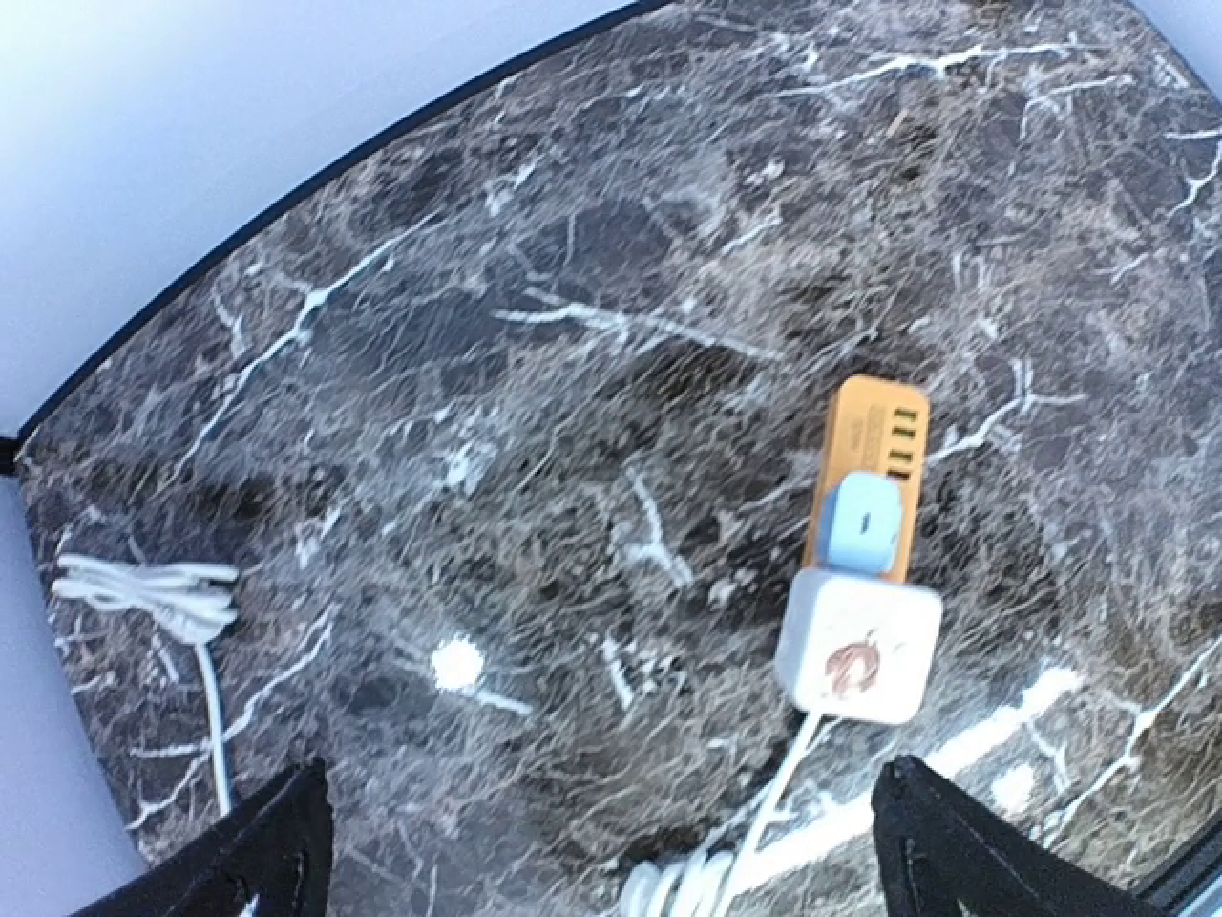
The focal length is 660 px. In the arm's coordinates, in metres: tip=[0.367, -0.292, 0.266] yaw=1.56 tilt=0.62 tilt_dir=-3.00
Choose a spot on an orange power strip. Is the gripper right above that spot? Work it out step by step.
Orange power strip: pixel (875, 430)
Spot straight below the gripper: (659, 654)
Gap right in the image ≈ 0.114 m
Gap up in the image ≈ 0.108 m
Image right, in the arm's axes = (cos(yaw), sin(yaw)) = (cos(1.56), sin(1.56)) = (0.011, 1.000)
Image up, in the arm's axes = (-sin(yaw), cos(yaw)) = (-1.000, 0.011)
Move = gap right × image right + gap up × image up = 0.114 × (0.011, 1.000) + 0.108 × (-1.000, 0.011) = (-0.107, 0.115) m
Goal = tip + move = (0.367, -0.292) + (-0.107, 0.115) = (0.260, -0.177) m
Length of the move = √((-0.107)² + 0.115²) = 0.157 m
Lined up (within 0.02 m)? 0.157 ≥ 0.02, so no
